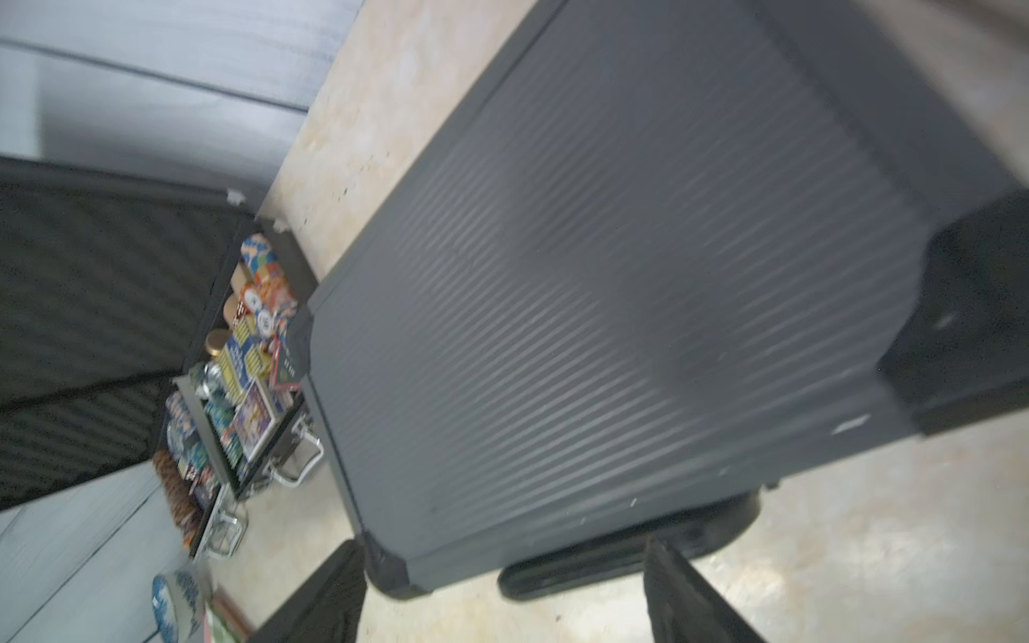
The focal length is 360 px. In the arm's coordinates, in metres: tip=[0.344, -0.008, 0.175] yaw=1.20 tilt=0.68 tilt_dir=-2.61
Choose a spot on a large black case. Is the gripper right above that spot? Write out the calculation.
Large black case: pixel (612, 279)
Going straight down, the gripper lands at: (601, 449)
Gap right in the picture ~ 0.003 m
Gap up in the picture ~ 0.068 m
Picture right, in the arm's axes = (cos(yaw), sin(yaw)) = (cos(1.20), sin(1.20)) = (0.362, 0.932)
Picture up, in the arm's axes = (-sin(yaw), cos(yaw)) = (-0.932, 0.362)
Move = gap right * picture right + gap up * picture up = 0.003 * (0.362, 0.932) + 0.068 * (-0.932, 0.362) = (-0.062, 0.027) m
Target = tip + move = (0.344, -0.008) + (-0.062, 0.027) = (0.282, 0.019) m
Distance to move = sqrt((-0.062)**2 + 0.027**2) = 0.068 m
Lined up (within 0.02 m)? 0.068 >= 0.02, so no
